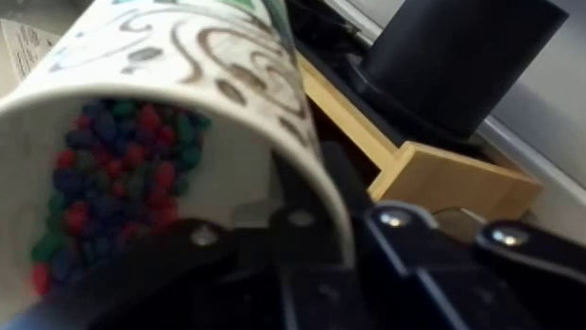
(1) Estimate the camera's range to the spot at pixel (72, 232). (Unit: centimeters) Roughly is fine.
Solution: 18 cm.
(2) Estimate the camera's range to the spot at pixel (425, 203). (Unit: centimeters) Roughly is fine.
Solution: 34 cm.
(3) Estimate the camera's range to the spot at pixel (374, 19). (Unit: centimeters) Roughly is fine.
Solution: 53 cm.
(4) Estimate the camera's range to the spot at pixel (370, 23). (Unit: centimeters) Roughly is fine.
Solution: 53 cm.
(5) Estimate the camera's range to the spot at pixel (443, 157). (Unit: centimeters) Roughly is fine.
Solution: 33 cm.
(6) Estimate the camera's range to the spot at pixel (230, 238). (Unit: centimeters) Roughly is fine.
Solution: 12 cm.
